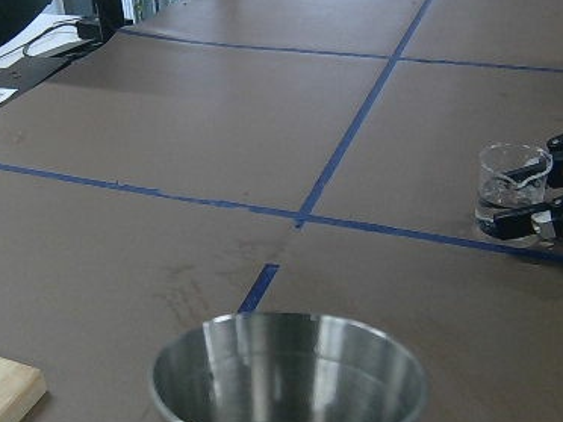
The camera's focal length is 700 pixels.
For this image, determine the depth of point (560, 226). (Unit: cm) 49.4 centimeters
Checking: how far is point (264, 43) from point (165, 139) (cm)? 31.9 centimeters
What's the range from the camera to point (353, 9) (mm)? 1098 millimeters
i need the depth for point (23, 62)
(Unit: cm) 103.6 centimeters
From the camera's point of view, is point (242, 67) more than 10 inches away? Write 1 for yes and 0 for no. 1
